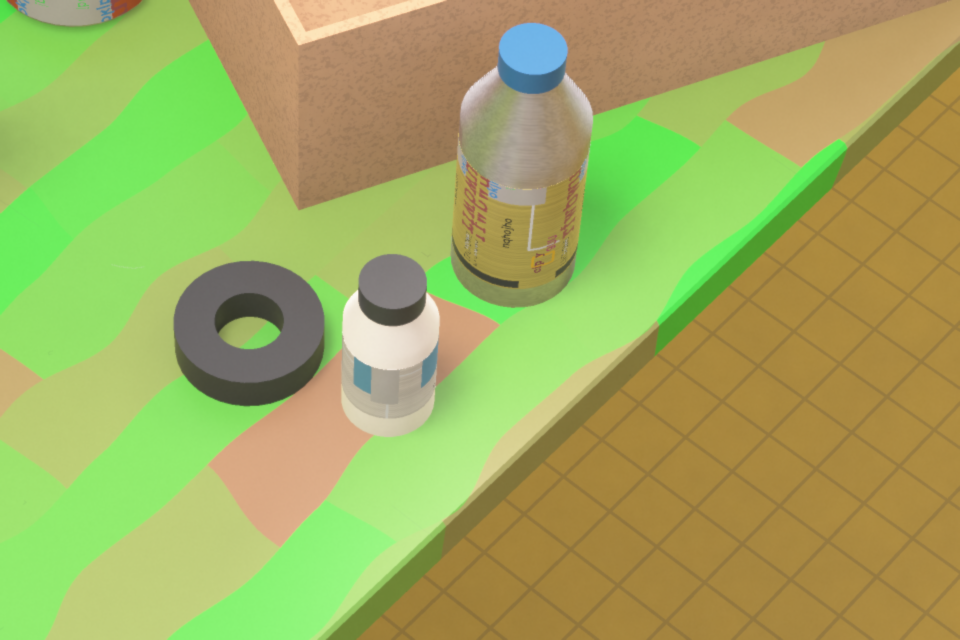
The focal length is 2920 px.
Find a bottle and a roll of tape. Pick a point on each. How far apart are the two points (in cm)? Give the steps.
Bottle: pixel (521, 173), depth ≈ 129.9 cm
Roll of tape: pixel (255, 366), depth ≈ 133.0 cm
Offset across the image ≈ 14.8 cm
Depth offset = 133.0 - 129.9 = 3.1 cm
Straight-line distance = √(offset across the image² + depth offset²) = √(14.8² + 3.1²) = 15.1 cm
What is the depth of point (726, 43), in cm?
145.4
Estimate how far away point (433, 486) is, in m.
1.319
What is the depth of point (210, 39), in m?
1.466
